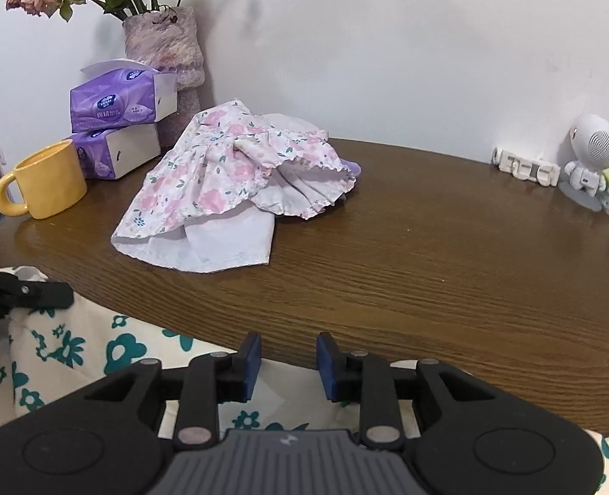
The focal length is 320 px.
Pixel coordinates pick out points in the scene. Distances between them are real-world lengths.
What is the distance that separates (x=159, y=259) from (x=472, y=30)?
1.612 feet

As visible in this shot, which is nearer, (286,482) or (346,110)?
(286,482)

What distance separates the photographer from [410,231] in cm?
27.0

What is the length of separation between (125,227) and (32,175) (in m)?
0.201

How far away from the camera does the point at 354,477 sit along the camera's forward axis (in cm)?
4.2

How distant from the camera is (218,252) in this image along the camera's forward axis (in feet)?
0.771

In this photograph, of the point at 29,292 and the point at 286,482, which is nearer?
the point at 286,482

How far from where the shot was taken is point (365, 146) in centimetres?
45.6

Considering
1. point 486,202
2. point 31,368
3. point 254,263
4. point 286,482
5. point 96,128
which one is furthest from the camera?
point 96,128

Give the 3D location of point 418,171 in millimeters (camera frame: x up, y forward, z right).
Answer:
(96, 380, 143)

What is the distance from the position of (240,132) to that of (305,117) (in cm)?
23.3

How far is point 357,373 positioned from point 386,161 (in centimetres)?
35.5

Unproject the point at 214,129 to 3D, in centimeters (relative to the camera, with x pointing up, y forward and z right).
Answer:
(12.7, 31.8, -9.5)

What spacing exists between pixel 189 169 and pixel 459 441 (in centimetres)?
29.0

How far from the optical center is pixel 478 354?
0.163 m

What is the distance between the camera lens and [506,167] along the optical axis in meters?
0.397

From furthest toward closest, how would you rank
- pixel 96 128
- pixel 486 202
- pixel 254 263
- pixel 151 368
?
pixel 96 128 → pixel 486 202 → pixel 254 263 → pixel 151 368

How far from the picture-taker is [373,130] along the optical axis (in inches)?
19.00

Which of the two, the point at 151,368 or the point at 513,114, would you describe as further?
the point at 513,114

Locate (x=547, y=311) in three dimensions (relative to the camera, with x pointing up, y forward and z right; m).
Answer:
(-0.044, 0.185, 0.181)

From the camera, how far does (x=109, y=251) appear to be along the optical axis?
0.835 ft

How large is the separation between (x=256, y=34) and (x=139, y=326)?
48.7 centimetres

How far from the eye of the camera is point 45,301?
0.536 feet
